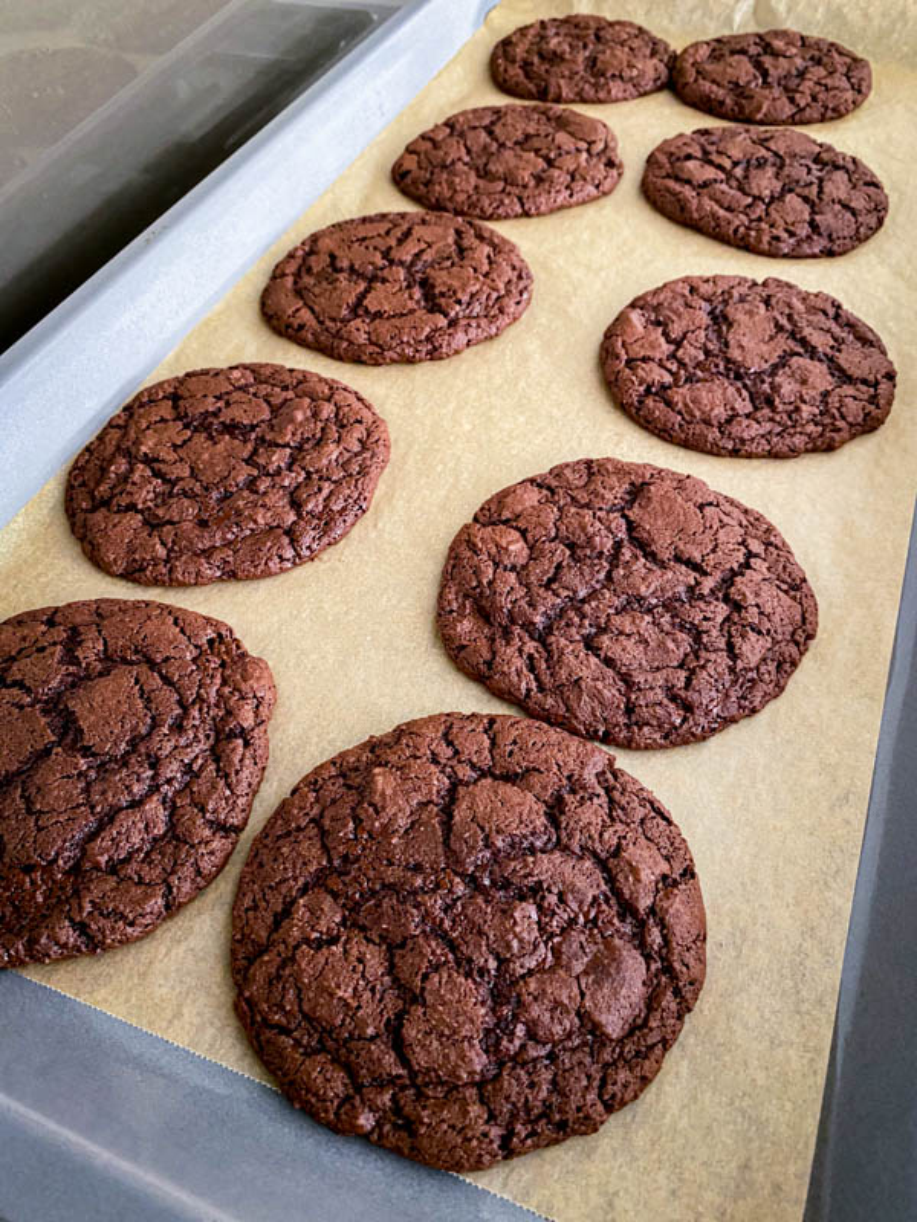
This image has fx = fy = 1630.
[request] the camera and the round chocolate cookie at [466, 938] less than 57 centimetres apart?
[reply] Yes.
[request] In this picture, how far from the camera is the spot at [263, 995] (centimeters)? A rough figure will do. Don't use digits.
[reply] Thirty centimetres.
[request] Could you check if the spot at [269, 665] is closer to the camera than 89 centimetres?
[reply] Yes.
[request] what's the real distance the round chocolate cookie at [466, 938] to the spot at [263, 995]
Answer in centimeters. A rough figure will do. Don't use digits.
[reply] Four centimetres.
[request] For this image, is the spot at [190, 649] less than 24 centimetres away from the camera?
[reply] No.
[request] The spot at [145, 775] closer than 20 centimetres to the lens?
[reply] No.
